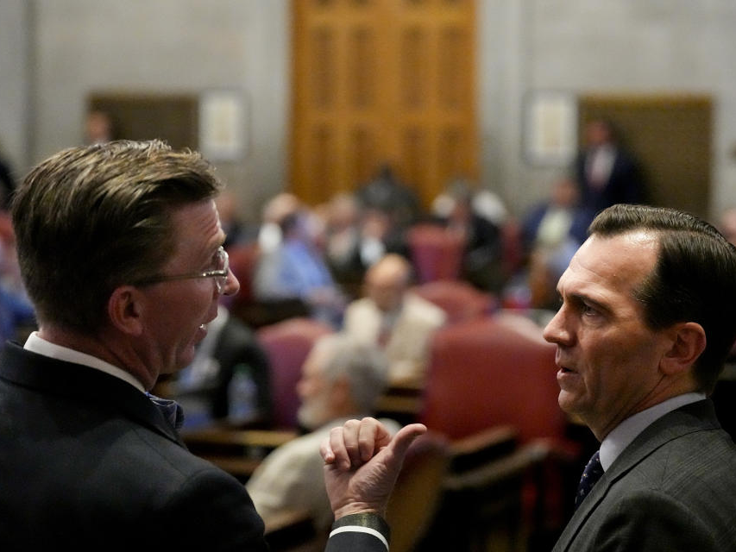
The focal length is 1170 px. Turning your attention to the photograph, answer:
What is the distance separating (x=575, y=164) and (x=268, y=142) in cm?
354

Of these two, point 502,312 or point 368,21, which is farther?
point 368,21

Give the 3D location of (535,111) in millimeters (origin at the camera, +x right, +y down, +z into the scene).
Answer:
(1873, -1839, 13060)

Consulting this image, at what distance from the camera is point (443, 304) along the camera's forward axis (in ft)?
27.2

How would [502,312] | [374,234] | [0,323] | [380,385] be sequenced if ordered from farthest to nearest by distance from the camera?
[374,234]
[502,312]
[0,323]
[380,385]

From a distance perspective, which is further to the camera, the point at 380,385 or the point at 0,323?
the point at 0,323

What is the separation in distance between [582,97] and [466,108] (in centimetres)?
137

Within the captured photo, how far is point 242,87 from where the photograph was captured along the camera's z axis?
1360 cm

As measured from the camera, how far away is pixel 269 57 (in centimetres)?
1352

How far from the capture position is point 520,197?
13.1 m

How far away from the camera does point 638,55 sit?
12.9m

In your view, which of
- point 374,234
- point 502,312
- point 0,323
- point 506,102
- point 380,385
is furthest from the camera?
point 506,102

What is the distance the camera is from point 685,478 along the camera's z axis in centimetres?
157

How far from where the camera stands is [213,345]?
5893 millimetres

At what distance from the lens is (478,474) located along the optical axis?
4.28m

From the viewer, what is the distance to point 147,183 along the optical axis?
1517 mm

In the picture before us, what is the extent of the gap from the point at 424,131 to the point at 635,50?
2.53 meters

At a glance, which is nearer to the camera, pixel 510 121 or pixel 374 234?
pixel 374 234

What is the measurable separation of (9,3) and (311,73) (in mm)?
3651

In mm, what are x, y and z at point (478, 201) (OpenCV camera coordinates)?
(1153, -779, 12180)

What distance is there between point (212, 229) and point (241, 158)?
474 inches

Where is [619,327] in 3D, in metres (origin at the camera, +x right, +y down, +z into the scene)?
(0.37, 0.08, 1.72)

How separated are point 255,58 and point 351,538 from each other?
40.6 feet
